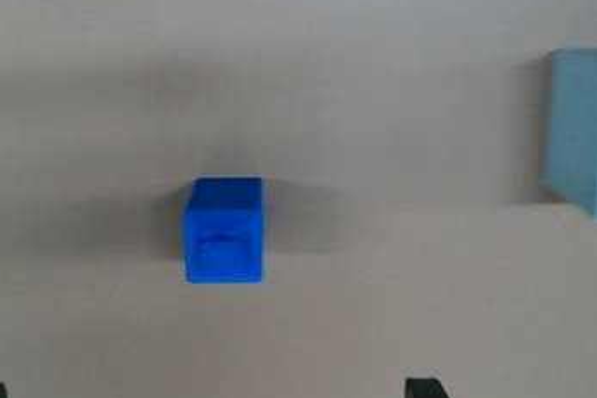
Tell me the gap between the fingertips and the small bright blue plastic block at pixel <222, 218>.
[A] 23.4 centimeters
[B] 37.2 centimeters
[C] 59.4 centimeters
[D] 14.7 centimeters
[A] 23.4 centimeters
